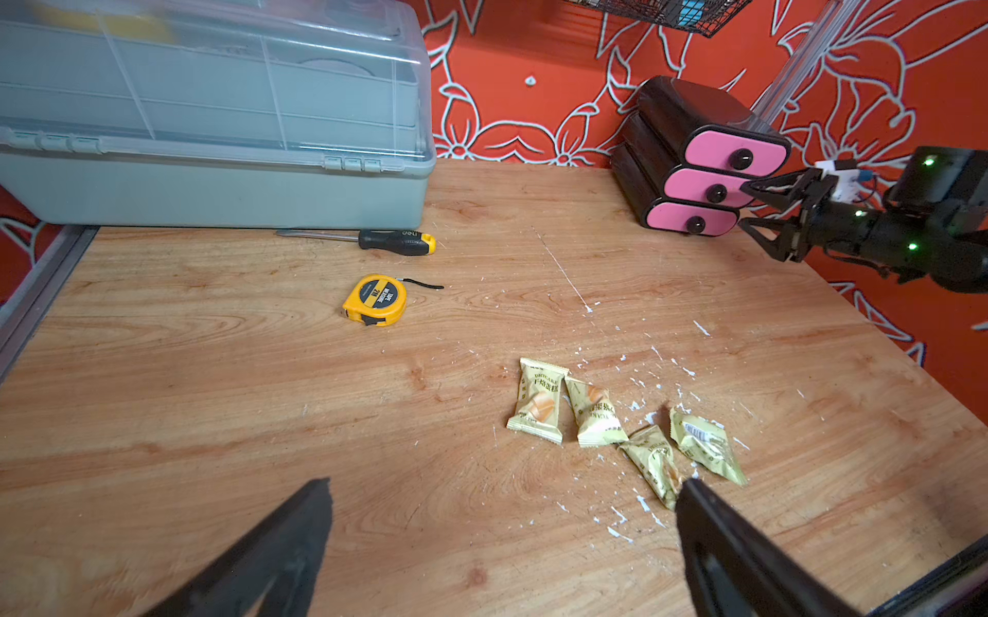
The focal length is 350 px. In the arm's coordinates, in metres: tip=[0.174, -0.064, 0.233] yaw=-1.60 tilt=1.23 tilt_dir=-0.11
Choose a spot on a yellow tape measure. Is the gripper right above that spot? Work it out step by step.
Yellow tape measure: pixel (378, 296)
Where the gripper would land: (431, 589)
Gap right in the picture ≈ -0.091 m
Gap up in the picture ≈ 0.236 m
Picture right, in the arm's axes = (cos(yaw), sin(yaw)) = (cos(-1.60), sin(-1.60)) = (-0.029, -1.000)
Picture up, in the arm's axes = (-sin(yaw), cos(yaw)) = (1.000, -0.029)
Move = gap right · picture right + gap up · picture up = -0.091 · (-0.029, -1.000) + 0.236 · (1.000, -0.029) = (0.239, 0.084) m
Target = tip + move = (0.174, -0.064) + (0.239, 0.084) = (0.413, 0.020) m
Distance to move = √(0.239² + 0.084²) = 0.253 m
Lined up (within 0.02 m)? 0.253 ≥ 0.02, so no
